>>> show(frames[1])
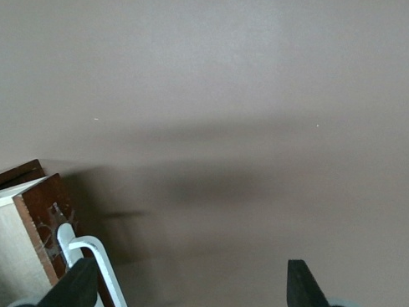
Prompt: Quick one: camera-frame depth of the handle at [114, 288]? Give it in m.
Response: about 0.383 metres

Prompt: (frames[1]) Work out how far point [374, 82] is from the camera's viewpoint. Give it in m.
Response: about 0.456 metres

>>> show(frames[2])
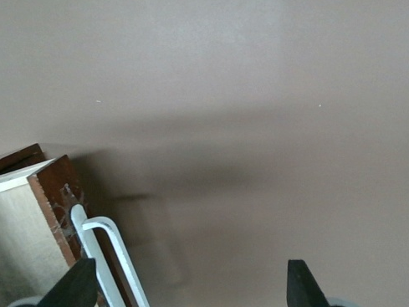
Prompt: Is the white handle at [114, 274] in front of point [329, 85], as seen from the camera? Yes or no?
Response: yes

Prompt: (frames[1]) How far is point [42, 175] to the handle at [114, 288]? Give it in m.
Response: about 0.235 metres

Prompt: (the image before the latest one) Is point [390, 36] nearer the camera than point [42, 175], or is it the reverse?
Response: point [390, 36]

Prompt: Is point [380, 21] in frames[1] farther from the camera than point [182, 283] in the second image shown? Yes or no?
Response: no

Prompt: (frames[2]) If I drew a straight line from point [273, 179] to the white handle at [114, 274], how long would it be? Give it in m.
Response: about 0.270 metres

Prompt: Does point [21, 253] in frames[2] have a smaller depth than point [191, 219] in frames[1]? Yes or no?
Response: yes

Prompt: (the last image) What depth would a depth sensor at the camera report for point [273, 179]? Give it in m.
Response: about 0.517 metres

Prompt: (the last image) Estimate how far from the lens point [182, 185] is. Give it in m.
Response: about 0.521 metres

